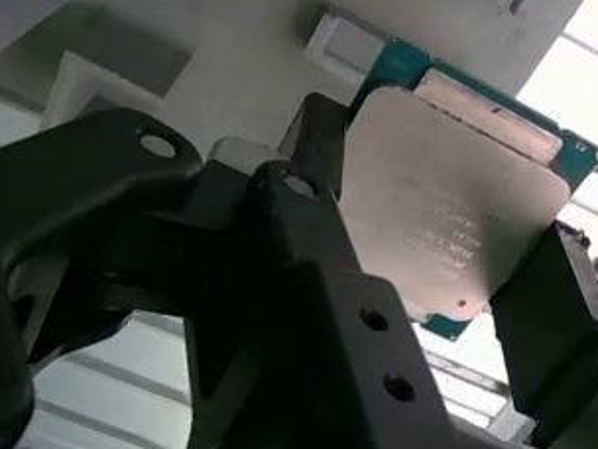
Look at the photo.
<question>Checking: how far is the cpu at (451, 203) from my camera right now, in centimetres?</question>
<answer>It's 14.6 centimetres away.</answer>
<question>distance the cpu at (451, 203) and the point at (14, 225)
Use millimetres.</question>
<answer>About 84 millimetres.</answer>
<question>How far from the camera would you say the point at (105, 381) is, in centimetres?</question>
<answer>Maybe 38.7 centimetres.</answer>
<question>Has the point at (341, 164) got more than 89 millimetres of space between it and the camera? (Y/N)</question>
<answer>Y</answer>
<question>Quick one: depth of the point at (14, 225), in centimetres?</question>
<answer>Maybe 8.5 centimetres.</answer>
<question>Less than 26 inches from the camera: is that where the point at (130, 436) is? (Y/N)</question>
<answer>Y</answer>
